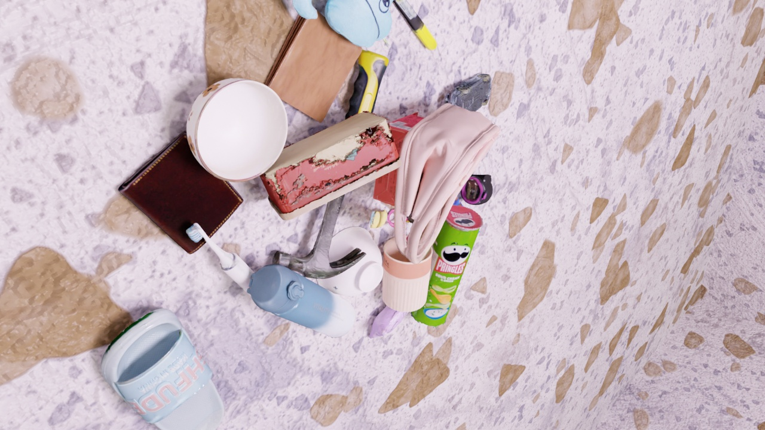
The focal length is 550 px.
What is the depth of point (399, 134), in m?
0.799
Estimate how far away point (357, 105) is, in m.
0.747
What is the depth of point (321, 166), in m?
0.642
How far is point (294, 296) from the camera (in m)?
0.739
